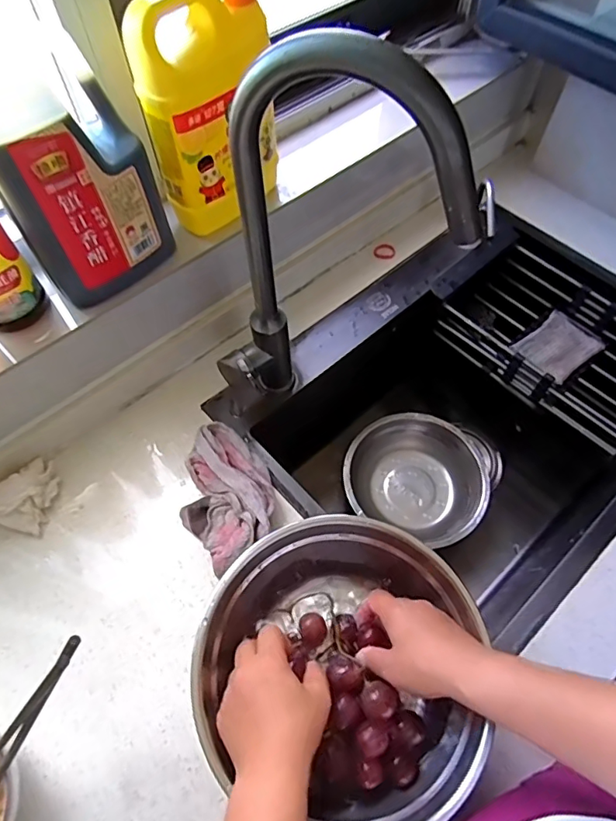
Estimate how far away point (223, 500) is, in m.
0.546
